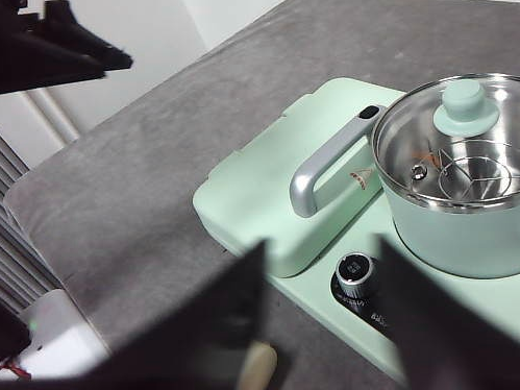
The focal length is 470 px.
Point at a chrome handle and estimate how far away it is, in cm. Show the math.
Position in the image: (305, 176)
Edge pixels: (294, 209), (357, 115)
Size in pixels = sqrt((357 - 294)**2 + (209 - 115)**2) = 113 px
Physical size ~ 11.2 cm
Depth = focal length * physical size / size in pixels = 470 * 11.2 / 113 = 46.6 cm
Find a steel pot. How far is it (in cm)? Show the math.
Position in the image: (474, 150)
Edge pixels: (460, 274), (519, 77)
Size in pixels = sqrt((519 - 460)**2 + (274 - 77)**2) = 206 px
Physical size ~ 16.7 cm
Depth = focal length * physical size / size in pixels = 470 * 16.7 / 206 = 38.1 cm
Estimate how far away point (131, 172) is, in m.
0.739
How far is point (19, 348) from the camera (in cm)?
52.7
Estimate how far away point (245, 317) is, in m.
0.090
